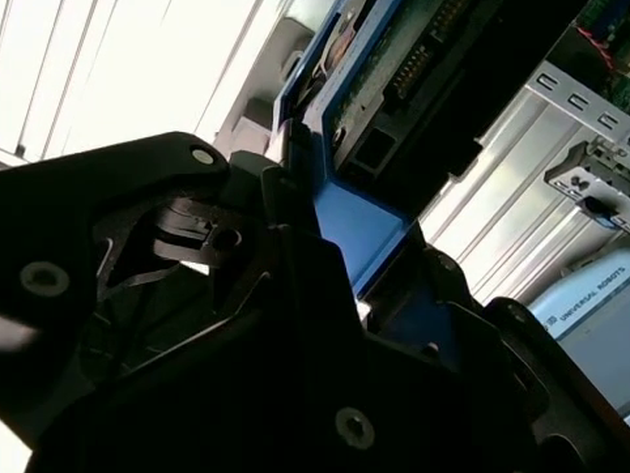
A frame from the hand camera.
Q: Can you tell if the disk at (435,21) is more than 20 cm away from the camera?
A: No.
Q: If I'm looking through this camera, how far away is pixel (421,305), in cm? Reply in plain English.
A: 11.7 cm or so.
Q: Estimate the true distance between pixel (450,299) and the disk at (435,21). In cm, please. Reply in plain English.
A: ~6.4 cm
Q: Between pixel (239,156) and pixel (622,264), which is further from where the shot was taken? Reply in plain English.
A: That's pixel (622,264).
Q: How far off is pixel (362,140) from whoever took this picture, in cm? Reply in plain English.
A: Somewhere near 12.7 cm.
